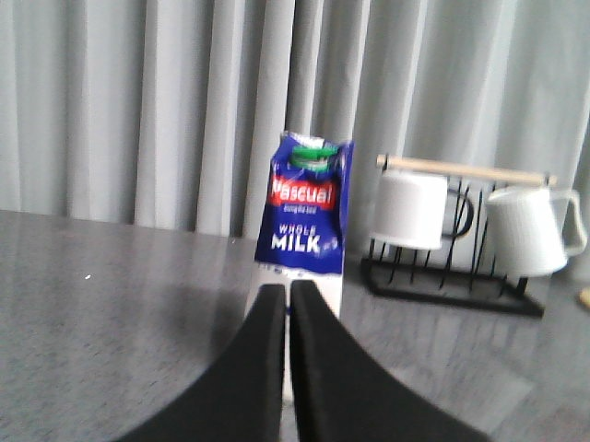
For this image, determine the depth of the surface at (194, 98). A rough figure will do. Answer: I'd estimate 77 centimeters.
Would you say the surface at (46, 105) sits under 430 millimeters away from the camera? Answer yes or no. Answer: No
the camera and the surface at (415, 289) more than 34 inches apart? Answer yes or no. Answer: No
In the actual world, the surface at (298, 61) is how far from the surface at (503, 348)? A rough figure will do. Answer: Somewhere around 52 centimeters.
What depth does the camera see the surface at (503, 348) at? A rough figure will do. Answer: Looks like 50 centimeters.
